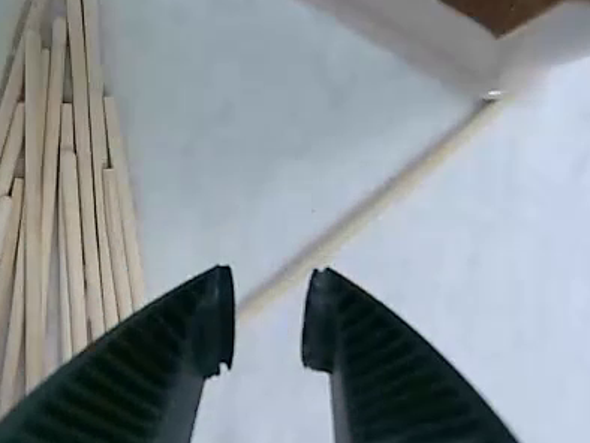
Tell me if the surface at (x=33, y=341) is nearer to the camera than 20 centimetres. No
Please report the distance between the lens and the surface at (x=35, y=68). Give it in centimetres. 24.8 centimetres
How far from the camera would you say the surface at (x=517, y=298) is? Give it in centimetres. 26.1 centimetres
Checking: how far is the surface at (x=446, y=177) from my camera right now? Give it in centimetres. 25.8 centimetres
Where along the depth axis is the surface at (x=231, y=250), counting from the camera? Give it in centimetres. 25.6 centimetres
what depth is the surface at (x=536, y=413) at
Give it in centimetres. 26.4 centimetres
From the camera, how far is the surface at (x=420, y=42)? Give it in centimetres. 24.5 centimetres
